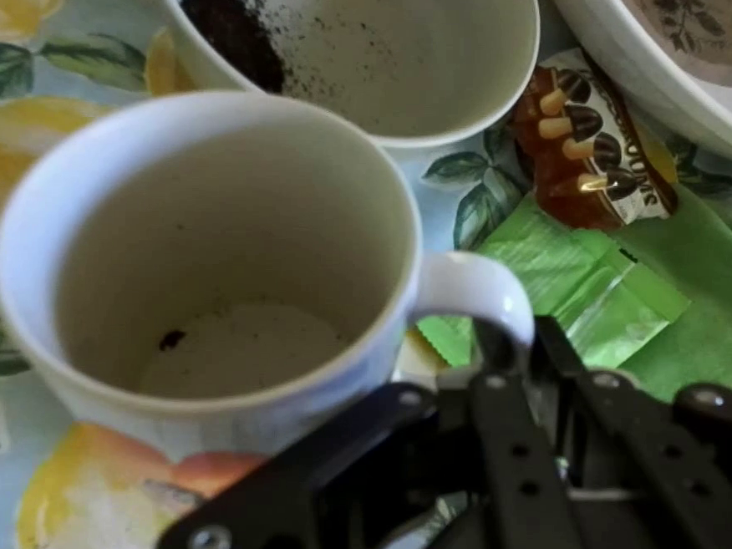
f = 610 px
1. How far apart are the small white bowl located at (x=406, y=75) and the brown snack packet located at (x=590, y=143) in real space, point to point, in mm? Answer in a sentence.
I'd say 93 mm.
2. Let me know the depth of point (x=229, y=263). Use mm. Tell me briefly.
Around 177 mm.
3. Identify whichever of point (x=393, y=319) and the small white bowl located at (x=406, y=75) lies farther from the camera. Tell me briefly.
the small white bowl located at (x=406, y=75)
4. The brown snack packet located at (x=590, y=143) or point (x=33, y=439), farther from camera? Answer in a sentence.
It's the brown snack packet located at (x=590, y=143).
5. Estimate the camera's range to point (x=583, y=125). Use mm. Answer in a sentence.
Point (x=583, y=125) sits about 287 mm away.
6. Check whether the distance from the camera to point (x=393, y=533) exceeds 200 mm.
No
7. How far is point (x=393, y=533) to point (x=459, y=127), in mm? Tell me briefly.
Close to 144 mm.
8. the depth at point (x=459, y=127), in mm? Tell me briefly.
About 215 mm from the camera.
